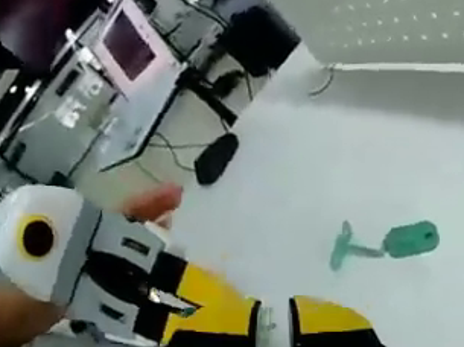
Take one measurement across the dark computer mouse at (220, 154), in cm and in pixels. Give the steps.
Real size ≈ 9.2 cm
Edge pixels: (198, 177), (237, 138)
Apparent size = √((237 − 198)² + (177 − 138)²) = 55 px
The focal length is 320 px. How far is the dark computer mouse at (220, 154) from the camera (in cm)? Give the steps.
Depth = focal length × real size / apparent size = 320 × 9.2 / 55 = 53.5 cm
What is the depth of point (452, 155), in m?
0.261
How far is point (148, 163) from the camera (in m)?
3.275
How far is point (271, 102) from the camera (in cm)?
56.9
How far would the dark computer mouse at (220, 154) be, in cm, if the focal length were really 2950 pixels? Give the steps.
Depth = focal length × real size / apparent size = 2950 × 9.2 / 55 = 493.5 cm
